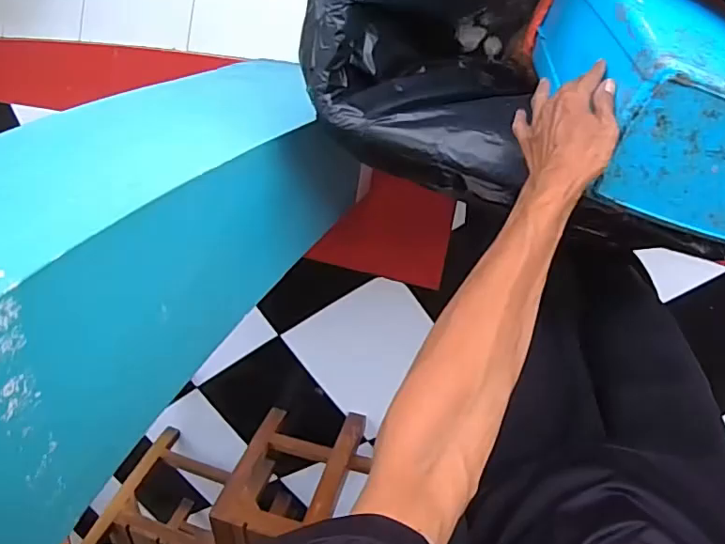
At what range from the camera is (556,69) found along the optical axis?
62.9cm

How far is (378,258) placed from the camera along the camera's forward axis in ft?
3.831

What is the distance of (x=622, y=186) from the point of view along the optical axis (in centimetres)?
50.0

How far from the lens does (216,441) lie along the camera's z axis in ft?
6.019

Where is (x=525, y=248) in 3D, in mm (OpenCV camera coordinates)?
(115, -17, 397)

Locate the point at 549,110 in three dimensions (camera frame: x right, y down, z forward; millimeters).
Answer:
(158, -143, 472)

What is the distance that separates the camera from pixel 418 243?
1.216 metres

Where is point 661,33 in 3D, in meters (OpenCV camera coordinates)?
(0.257, -0.222, 0.439)

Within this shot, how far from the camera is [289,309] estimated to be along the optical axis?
1.478m

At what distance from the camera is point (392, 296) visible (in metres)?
1.408

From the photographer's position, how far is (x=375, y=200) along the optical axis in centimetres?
120.4

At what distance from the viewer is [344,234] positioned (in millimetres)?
1142
